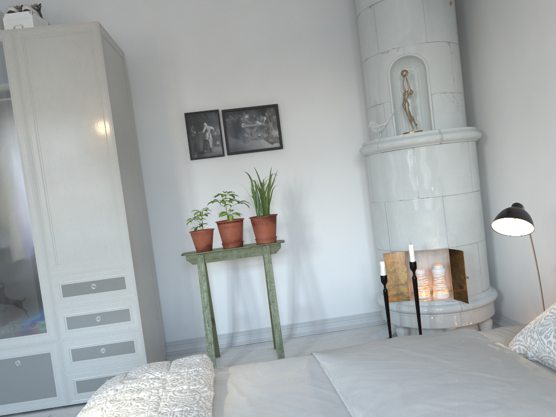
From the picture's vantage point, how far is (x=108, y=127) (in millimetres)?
2752

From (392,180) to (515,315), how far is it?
1177 mm

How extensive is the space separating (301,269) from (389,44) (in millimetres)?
1685

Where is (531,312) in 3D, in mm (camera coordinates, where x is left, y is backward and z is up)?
(-1525, -2898, -573)

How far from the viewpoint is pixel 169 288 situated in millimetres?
3561

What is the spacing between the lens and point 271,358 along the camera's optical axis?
10.6ft

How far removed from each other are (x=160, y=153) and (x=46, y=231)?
104 centimetres

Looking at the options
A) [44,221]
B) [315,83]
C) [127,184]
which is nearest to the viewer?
[44,221]

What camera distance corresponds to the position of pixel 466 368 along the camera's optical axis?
1.20m

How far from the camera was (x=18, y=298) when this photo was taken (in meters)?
5.06

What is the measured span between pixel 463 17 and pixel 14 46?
9.21 feet

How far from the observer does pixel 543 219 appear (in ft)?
8.76

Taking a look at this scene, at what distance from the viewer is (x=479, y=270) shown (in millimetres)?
2984

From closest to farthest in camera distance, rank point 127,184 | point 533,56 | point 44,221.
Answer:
point 533,56, point 44,221, point 127,184

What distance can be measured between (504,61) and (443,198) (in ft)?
2.88

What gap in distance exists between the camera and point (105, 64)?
2741 millimetres

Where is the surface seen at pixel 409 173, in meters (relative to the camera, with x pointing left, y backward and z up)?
(-0.80, -2.92, 0.27)

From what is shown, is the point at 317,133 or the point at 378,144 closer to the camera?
the point at 378,144

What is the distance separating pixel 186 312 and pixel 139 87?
1.68 m

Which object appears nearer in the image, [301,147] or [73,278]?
[73,278]

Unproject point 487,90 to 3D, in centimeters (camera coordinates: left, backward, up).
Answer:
(-133, -307, 81)

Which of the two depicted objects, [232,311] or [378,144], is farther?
[232,311]

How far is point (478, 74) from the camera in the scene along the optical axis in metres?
3.15
